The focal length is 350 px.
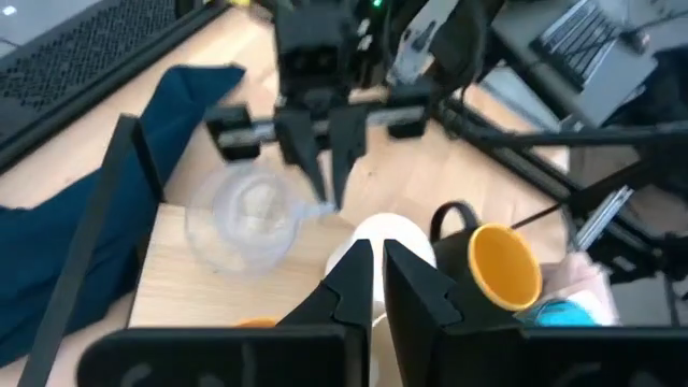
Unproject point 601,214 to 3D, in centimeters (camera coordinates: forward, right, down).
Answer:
(60.9, 44.9, 3.0)

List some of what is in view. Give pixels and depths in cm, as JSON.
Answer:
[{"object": "white mug", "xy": [404, 228], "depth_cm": 33.7}]

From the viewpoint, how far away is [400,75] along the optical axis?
0.646 meters

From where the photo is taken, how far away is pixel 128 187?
0.320m

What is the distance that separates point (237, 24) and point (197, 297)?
17.73 inches

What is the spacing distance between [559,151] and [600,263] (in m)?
0.257

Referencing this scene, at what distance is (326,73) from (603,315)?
32.6 cm

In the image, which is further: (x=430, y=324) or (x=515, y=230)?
(x=515, y=230)

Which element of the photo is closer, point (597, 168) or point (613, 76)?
point (597, 168)

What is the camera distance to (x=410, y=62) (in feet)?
2.206

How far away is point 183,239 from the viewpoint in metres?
0.342

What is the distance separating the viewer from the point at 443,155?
2.028ft

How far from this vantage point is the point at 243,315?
33.1cm

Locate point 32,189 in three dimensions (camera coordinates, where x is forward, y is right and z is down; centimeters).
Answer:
(34.4, -31.4, -0.7)

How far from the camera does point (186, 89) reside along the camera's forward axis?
43.9 cm

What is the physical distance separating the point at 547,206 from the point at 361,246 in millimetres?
689

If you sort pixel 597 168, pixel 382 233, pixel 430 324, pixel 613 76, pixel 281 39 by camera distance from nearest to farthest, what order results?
pixel 430 324 → pixel 281 39 → pixel 382 233 → pixel 597 168 → pixel 613 76

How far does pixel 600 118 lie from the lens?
0.754 meters
